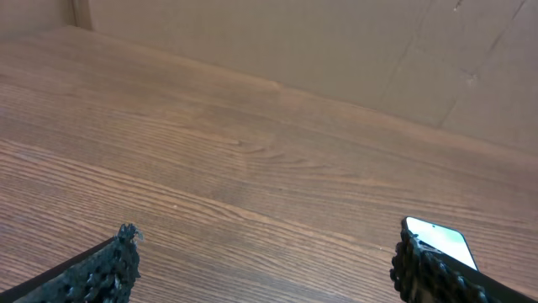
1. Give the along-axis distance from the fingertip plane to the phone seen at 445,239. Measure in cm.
17.7cm
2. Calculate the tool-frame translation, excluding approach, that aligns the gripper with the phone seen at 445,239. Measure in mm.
214mm to the right and 167mm down
